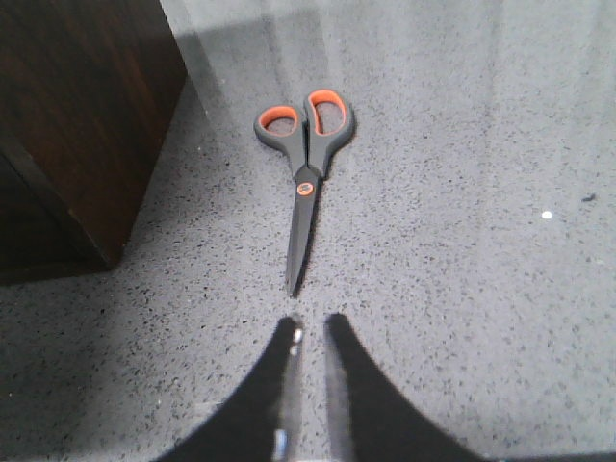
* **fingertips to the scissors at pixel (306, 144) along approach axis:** 25.1 cm
